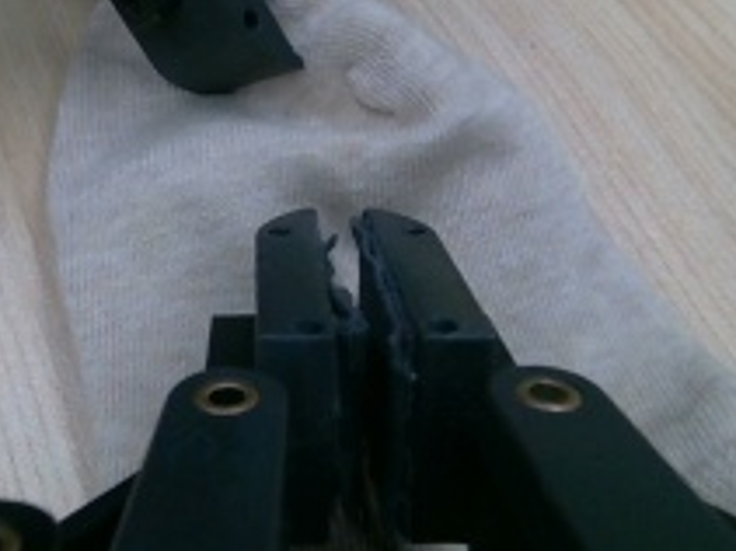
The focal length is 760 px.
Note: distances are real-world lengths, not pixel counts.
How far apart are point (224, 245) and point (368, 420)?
0.103ft

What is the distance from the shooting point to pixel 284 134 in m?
0.103

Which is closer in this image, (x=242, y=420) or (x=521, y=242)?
(x=242, y=420)

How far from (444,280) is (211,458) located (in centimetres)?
3.3

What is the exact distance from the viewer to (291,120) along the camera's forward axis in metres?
0.105

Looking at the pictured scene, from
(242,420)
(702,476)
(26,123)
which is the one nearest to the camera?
(242,420)

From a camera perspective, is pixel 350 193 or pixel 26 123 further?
pixel 26 123

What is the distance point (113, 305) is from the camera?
96 mm

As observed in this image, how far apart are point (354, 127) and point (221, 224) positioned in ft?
0.075

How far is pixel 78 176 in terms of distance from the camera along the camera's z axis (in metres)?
0.104

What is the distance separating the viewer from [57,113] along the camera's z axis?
0.407 feet

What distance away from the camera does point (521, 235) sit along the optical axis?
0.104 metres

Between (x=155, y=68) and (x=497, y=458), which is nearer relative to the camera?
(x=497, y=458)

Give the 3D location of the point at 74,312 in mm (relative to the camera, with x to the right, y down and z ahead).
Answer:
(-39, 5, 98)

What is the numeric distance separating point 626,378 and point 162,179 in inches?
2.54

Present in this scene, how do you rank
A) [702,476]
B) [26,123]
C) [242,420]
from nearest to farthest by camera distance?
[242,420]
[702,476]
[26,123]

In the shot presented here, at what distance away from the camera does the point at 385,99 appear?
104 millimetres

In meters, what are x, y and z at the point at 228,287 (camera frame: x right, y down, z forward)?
(-0.018, 0.002, 0.098)

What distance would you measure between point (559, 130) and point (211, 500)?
104 mm

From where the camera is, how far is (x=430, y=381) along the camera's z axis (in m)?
0.071

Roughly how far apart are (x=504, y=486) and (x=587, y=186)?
81mm

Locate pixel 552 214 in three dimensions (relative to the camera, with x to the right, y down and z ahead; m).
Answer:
(0.025, -0.008, 0.106)

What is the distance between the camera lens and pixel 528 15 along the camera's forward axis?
149 millimetres
